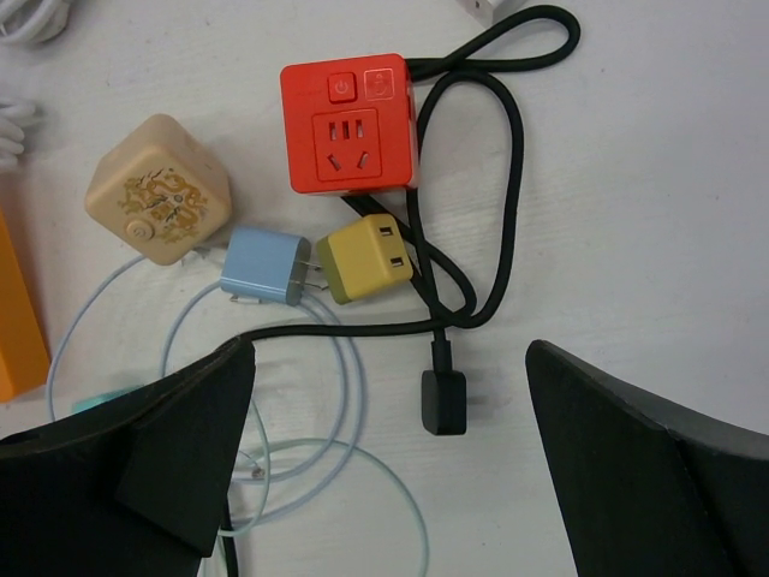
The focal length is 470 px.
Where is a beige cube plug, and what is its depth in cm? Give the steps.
Pixel: (159, 191)
Edge pixels: (114, 149), (204, 239)
Apparent size = √((204 - 114)² + (239 - 149)²) = 127 px
Real size ≈ 6.9 cm
Depth = focal length · real size / apparent size = 470 · 6.9 / 127 = 25.5 cm
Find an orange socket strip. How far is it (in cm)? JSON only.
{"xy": [22, 345], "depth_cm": 30.5}
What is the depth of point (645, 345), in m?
0.271
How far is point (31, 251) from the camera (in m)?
0.329
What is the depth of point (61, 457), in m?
0.064
